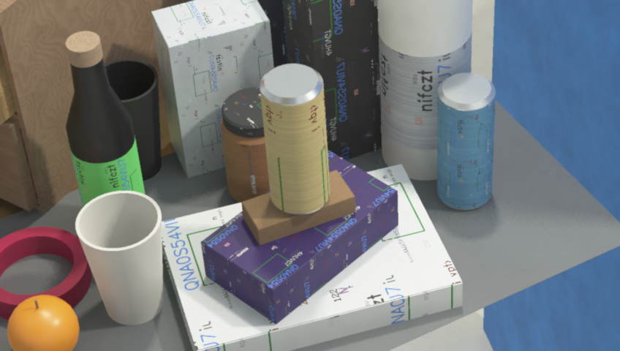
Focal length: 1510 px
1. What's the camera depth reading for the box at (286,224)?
The camera sees the box at (286,224) at a depth of 133cm.
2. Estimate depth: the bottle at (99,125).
The bottle at (99,125) lies at roughly 135cm from the camera.
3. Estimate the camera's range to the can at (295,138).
The camera sees the can at (295,138) at a depth of 126cm.
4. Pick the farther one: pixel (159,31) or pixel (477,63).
Ranking pixel (159,31) and pixel (477,63) by depth, the farther comes out as pixel (477,63).
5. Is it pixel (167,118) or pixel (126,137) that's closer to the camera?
Weighing pixel (167,118) against pixel (126,137) for camera distance, the nearer is pixel (126,137).
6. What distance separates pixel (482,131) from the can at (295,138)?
Measured point to point, pixel (482,131) and the can at (295,138) are 21cm apart.
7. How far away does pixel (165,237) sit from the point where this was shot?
From the look of it, pixel (165,237) is 141cm from the camera.
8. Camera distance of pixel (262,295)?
The camera sees pixel (262,295) at a depth of 131cm.
